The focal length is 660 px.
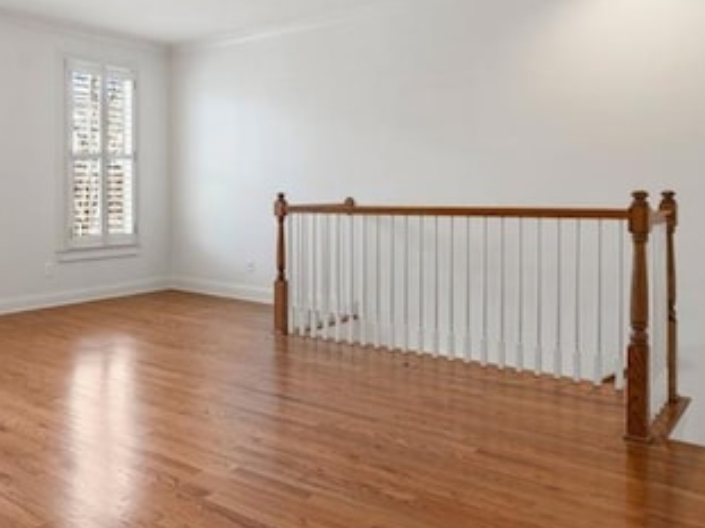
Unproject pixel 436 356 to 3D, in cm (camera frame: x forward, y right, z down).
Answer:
(502, 56, 65)

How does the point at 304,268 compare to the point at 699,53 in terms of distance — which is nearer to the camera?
the point at 699,53

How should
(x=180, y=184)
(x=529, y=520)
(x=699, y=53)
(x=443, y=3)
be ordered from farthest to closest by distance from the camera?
(x=180, y=184) > (x=443, y=3) > (x=699, y=53) > (x=529, y=520)

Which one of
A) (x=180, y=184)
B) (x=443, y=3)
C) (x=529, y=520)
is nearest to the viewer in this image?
(x=529, y=520)

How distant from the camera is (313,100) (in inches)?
261

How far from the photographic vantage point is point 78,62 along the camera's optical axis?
21.6ft

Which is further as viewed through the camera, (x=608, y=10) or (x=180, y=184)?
(x=180, y=184)

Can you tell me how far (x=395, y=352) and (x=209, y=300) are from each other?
281cm

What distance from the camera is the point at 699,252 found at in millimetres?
4994

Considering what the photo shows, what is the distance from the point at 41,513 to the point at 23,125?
15.8ft

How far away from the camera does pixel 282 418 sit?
3.63m

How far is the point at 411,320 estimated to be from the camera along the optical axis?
6.21 meters

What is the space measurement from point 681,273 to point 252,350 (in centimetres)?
307

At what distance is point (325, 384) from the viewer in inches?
168

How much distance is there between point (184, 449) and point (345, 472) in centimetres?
76

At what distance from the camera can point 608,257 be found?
5177 mm

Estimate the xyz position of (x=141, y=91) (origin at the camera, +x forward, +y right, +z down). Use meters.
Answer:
(7.36, -2.51, -2.04)

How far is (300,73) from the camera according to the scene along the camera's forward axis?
669cm

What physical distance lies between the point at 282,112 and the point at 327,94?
0.60m

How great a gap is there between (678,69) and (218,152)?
455 cm

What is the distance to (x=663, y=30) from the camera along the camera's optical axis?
4934mm

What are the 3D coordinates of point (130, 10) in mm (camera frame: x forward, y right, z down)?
(5937, -2161, -2469)
